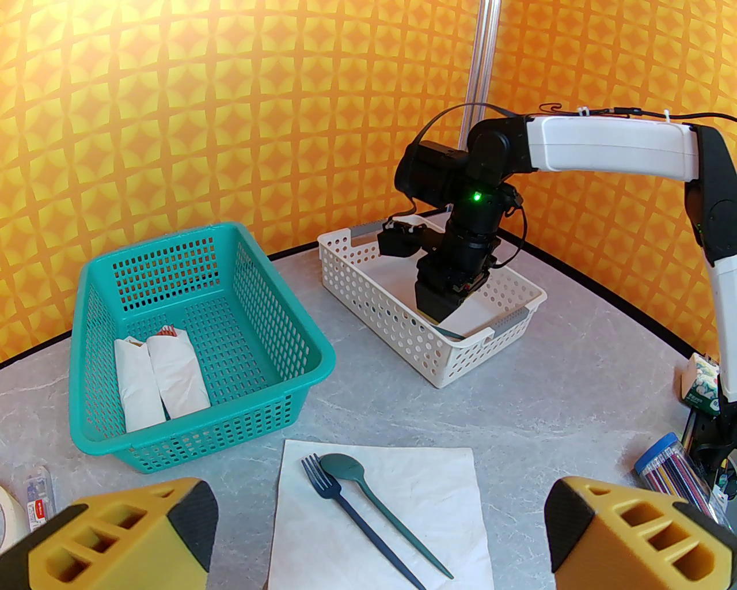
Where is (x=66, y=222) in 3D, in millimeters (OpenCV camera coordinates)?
(-442, -124, 402)

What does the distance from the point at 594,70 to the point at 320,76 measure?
21.57 inches

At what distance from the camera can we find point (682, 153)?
0.227 meters

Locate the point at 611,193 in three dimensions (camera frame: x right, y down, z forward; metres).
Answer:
(0.490, -0.238, 0.653)

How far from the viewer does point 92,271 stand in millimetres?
434

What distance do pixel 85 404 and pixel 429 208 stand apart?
845 millimetres

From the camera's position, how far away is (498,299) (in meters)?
0.590

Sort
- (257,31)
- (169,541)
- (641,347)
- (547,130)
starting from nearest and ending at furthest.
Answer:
(169,541), (547,130), (257,31), (641,347)

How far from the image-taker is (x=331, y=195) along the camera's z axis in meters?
0.718

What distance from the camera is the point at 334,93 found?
597 millimetres

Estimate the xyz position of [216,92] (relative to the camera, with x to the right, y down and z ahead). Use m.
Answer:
(-0.234, -0.322, 0.468)

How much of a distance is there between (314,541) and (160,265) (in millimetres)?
432

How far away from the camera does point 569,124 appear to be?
0.937 ft

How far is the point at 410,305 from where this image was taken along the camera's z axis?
1.949 ft

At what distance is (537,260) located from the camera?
76.9 cm

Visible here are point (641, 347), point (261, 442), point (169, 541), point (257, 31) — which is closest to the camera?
point (169, 541)

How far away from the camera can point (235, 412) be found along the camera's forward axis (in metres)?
0.286

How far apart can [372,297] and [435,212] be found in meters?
0.523

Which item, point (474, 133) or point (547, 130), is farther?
point (474, 133)

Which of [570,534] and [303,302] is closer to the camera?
[570,534]

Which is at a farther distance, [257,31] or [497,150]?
[257,31]

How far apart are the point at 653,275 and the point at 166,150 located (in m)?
0.913

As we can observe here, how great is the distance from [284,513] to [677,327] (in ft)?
2.616
